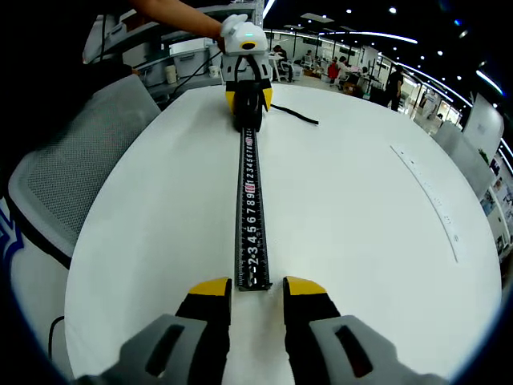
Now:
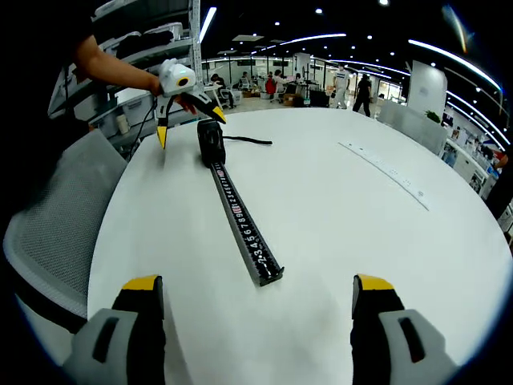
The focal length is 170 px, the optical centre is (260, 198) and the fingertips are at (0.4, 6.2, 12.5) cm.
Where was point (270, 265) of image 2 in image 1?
[259, 272]
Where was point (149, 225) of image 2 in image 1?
[155, 182]
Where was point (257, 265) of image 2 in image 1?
[245, 266]
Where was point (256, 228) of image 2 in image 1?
[263, 218]
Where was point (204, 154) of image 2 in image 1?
[238, 116]
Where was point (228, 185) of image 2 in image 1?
[251, 156]
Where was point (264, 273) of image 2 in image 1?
[247, 279]
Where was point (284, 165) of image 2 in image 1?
[326, 152]
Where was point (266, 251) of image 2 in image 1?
[262, 252]
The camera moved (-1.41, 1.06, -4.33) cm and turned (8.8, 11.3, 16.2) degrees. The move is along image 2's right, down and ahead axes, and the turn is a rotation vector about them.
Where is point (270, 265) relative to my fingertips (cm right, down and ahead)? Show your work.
Match in image 1: (259, 272)
Lens distortion: small
With the camera's turn undone = (259, 272) rotated by (-8.8, -11.3, -16.2) degrees = (251, 308)
Disparity in y = 308 - 265 = 43 px
Pixels from centre = 308 - 198 = 110 px
Depth = (focal length * move down - pixels from centre * move ahead) / disparity = (170 * 1.06 - 110 * (-4.33)) / 43 = (180.2 - (-476.3)) / 43 = 656.5 / 43 = 15.3 cm
Right of the camera ~ 0.9 cm
Down from the camera ~ 6.4 cm
From the fingertips = (right, down, depth) - fingertips = (0.9, 6.4, 15.3) - (0.4, 6.2, 12.5) = (0.5, 0.2, 2.8) cm
Is that point where the fingertips would close? no
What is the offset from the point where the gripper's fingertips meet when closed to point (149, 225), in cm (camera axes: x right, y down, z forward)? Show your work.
Match in image 1: (155, 182)
Lens distortion: large, but it mostly cancels out here
With the camera's turn undone = (155, 182) rotated by (-8.8, -11.3, -16.2) degrees = (104, 248)
Disparity in x = 104 - 149 = -45 px
Pixels from centre = 104 - 260 = -156 px
Depth = (focal length * move right - pixels from centre * move ahead) / disparity = (170 * (-1.41) - (-156) * (-4.33)) / (-45) = (-239.7 - 675.48) / (-45) = -915.18 / (-45) = 20.3 cm
Right of the camera ~ -15.8 cm
Down from the camera ~ 3.8 cm
From the fingertips = (right, down, depth) - fingertips = (-15.8, 3.8, 20.3) - (0.4, 6.2, 12.5) = (-16.2, -2.4, 7.8) cm
Is that point where the fingertips would close? no
